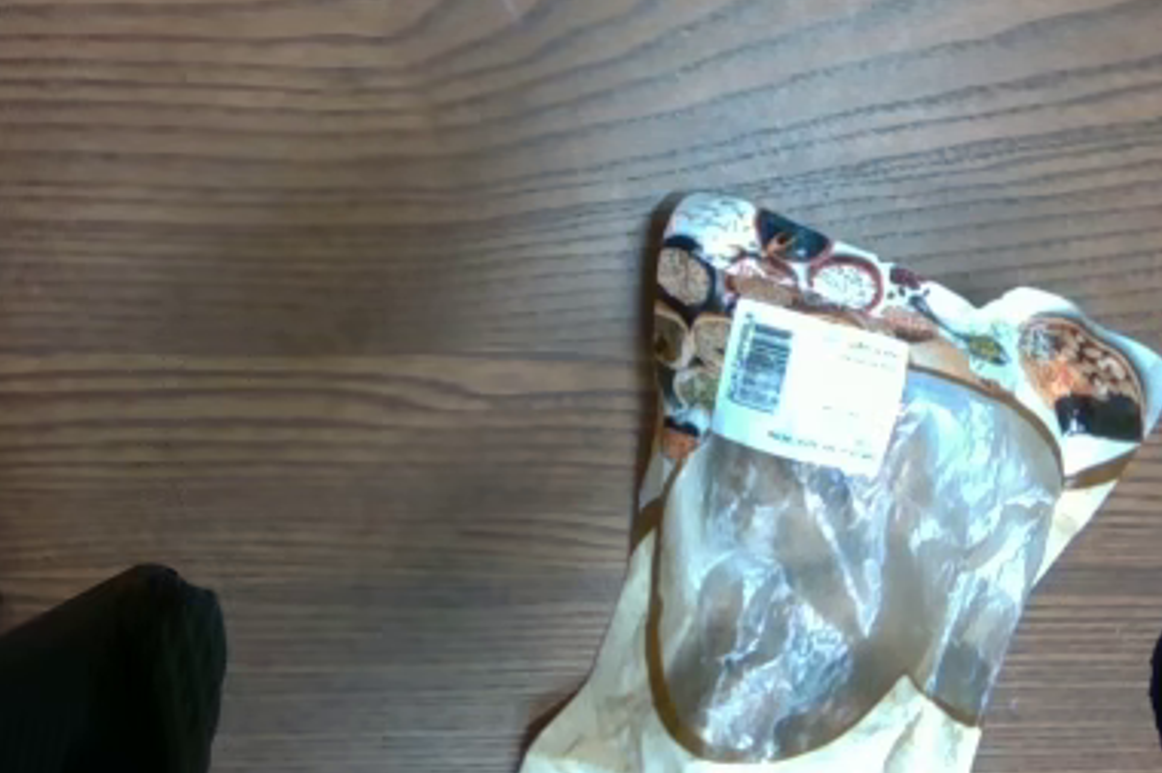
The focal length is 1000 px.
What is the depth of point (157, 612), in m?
0.09
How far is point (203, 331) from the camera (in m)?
0.30
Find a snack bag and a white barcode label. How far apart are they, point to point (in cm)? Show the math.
Snack bag: pixel (903, 429), depth ≈ 27.1 cm
White barcode label: pixel (814, 371), depth ≈ 27.1 cm
Difference across the image ≈ 2.9 cm
Depth difference = 27.1 - 27.1 = 0.0 cm
Total distance = √(difference across the image² + depth difference²) = √(2.9² + 0.0²) = 2.9 cm
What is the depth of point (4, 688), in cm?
6.9
